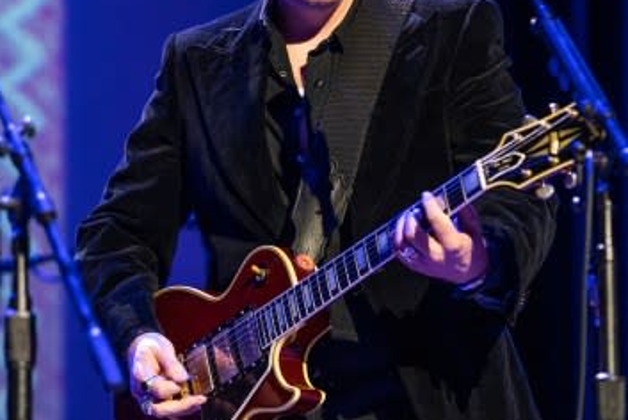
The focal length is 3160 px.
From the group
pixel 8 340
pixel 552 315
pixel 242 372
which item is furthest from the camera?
pixel 552 315

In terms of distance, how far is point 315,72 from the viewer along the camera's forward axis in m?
5.91

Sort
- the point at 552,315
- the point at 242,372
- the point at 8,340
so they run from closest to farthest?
the point at 8,340 → the point at 242,372 → the point at 552,315

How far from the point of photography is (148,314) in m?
5.99

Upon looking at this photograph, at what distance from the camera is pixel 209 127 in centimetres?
610

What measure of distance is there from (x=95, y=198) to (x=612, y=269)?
15.7 ft

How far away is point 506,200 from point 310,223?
0.57 metres

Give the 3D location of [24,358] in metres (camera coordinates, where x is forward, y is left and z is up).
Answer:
(4.73, 0.43, -0.22)

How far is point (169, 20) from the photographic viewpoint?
9250 millimetres

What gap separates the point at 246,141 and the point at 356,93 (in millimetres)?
259

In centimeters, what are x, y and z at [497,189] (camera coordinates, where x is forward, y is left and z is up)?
(528, -31, 3)

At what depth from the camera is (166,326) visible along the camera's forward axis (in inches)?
242

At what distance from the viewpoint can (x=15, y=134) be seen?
485 cm

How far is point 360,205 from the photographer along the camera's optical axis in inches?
218

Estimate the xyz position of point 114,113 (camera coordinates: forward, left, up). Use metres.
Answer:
(9.08, 0.57, 0.28)

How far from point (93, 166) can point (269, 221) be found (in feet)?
10.8

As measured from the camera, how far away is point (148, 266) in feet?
20.6

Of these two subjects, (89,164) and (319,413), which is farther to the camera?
(89,164)

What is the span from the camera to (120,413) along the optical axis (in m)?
6.21

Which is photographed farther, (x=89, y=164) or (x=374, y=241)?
(x=89, y=164)

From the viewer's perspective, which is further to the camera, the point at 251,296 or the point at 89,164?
the point at 89,164

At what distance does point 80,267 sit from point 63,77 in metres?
2.74

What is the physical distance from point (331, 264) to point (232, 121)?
698mm
